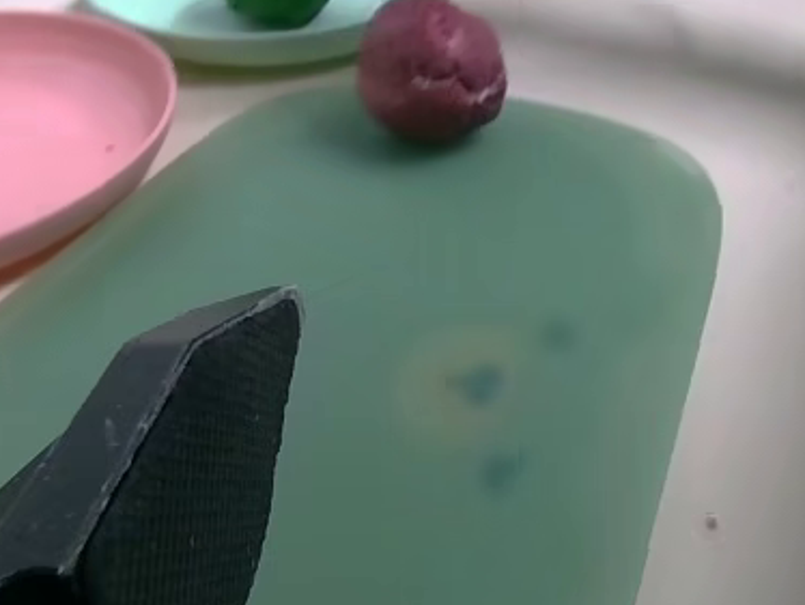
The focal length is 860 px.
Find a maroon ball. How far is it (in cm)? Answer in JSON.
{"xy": [429, 78], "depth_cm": 31.3}
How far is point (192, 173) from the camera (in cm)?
32.8
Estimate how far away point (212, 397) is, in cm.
7.6
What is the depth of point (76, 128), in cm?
35.0
